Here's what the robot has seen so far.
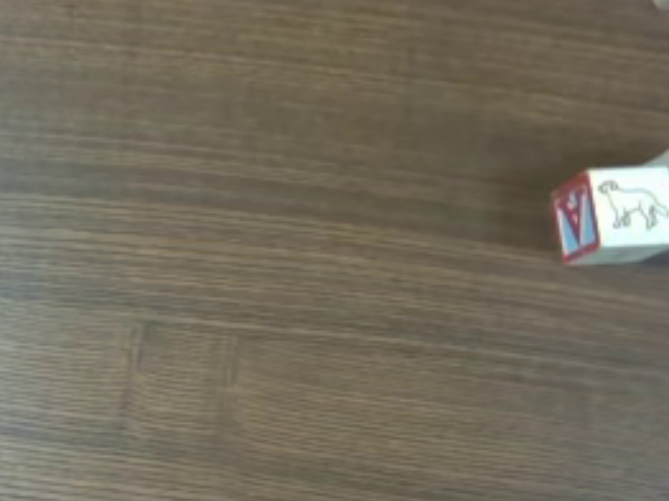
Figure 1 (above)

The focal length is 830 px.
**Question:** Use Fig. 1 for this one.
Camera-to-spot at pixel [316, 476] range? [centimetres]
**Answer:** ~30.5 centimeters.

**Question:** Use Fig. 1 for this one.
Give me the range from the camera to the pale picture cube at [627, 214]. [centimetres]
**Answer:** ~32.3 centimeters.

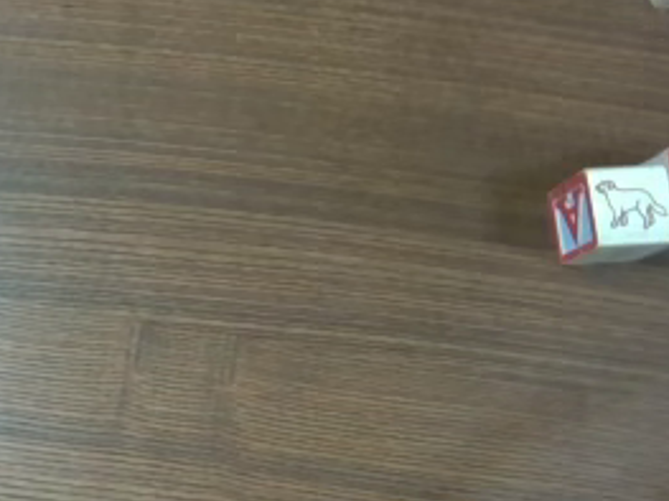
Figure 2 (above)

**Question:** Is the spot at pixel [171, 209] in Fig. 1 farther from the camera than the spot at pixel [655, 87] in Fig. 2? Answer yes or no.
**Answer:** No.

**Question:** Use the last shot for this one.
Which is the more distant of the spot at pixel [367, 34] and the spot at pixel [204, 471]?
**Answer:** The spot at pixel [367, 34].

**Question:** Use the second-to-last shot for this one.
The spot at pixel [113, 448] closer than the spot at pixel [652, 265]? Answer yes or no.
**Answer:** Yes.

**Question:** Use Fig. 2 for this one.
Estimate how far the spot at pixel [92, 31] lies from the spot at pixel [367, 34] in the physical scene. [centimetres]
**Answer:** ~11.2 centimeters.

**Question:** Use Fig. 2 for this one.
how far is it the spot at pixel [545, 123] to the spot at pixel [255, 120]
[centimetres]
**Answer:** ~11.6 centimeters.

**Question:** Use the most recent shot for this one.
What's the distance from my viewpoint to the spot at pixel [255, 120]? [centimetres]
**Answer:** ~33.3 centimeters.

